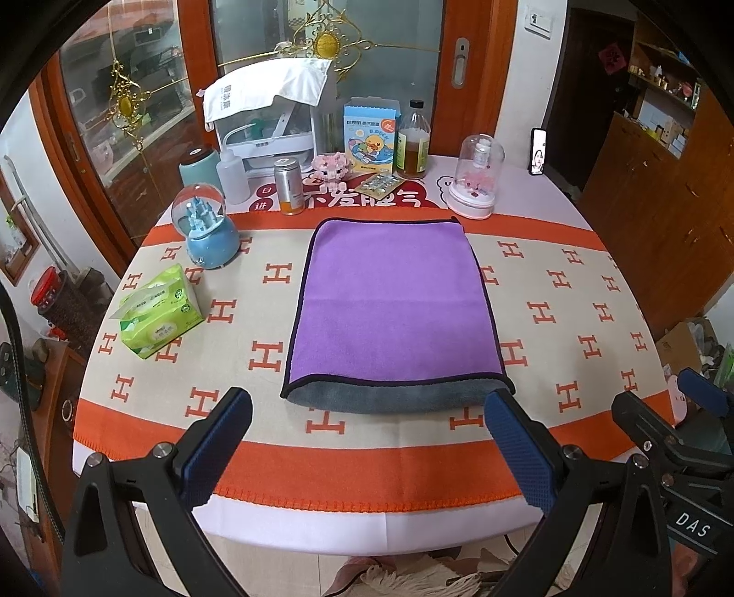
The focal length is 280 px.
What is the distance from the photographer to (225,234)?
43.2 cm

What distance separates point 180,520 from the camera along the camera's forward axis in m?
0.04

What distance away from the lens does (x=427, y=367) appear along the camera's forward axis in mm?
357

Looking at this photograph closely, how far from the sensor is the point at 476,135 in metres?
0.44

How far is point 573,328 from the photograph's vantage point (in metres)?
0.39

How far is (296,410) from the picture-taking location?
326mm

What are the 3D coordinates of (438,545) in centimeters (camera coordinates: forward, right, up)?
(23.1, 8.3, -26.6)

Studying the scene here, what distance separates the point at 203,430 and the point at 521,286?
0.50 metres

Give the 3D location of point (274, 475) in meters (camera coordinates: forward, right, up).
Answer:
(0.278, -0.106, -0.191)

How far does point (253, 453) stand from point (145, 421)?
0.18 metres

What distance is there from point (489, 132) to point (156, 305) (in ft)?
3.00

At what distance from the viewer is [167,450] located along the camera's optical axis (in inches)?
2.47

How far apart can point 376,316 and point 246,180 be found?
0.46m

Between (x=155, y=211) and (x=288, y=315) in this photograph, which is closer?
(x=288, y=315)

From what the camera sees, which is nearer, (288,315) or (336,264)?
(288,315)

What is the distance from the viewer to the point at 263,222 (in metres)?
0.53

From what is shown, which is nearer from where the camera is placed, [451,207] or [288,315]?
[288,315]

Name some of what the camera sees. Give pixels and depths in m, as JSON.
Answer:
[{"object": "purple towel", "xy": [395, 308], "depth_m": 0.409}]
